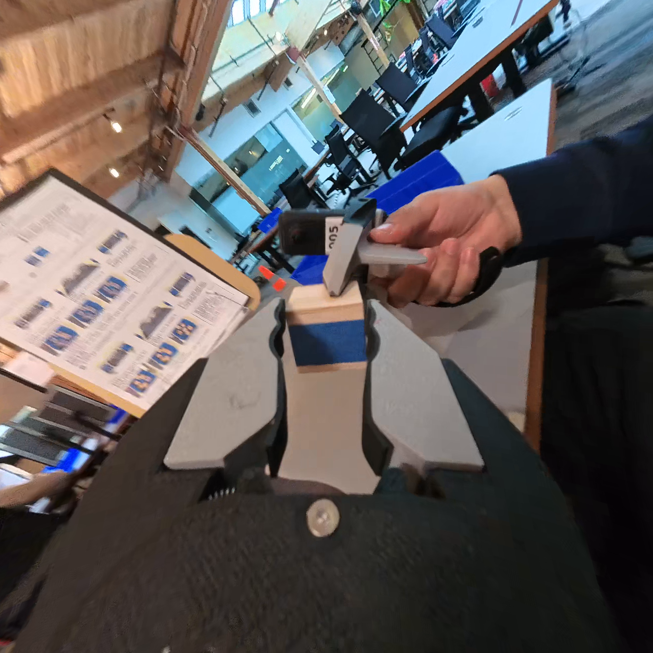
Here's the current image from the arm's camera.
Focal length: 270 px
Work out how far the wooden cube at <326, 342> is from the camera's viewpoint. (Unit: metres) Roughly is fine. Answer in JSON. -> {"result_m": 0.14}
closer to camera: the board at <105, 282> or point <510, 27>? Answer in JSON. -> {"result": "board at <105, 282>"}
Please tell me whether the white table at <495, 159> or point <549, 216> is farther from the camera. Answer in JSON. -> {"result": "white table at <495, 159>"}
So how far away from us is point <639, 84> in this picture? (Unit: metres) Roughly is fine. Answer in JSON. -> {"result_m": 1.52}
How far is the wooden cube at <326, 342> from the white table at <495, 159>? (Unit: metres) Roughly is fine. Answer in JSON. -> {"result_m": 0.58}
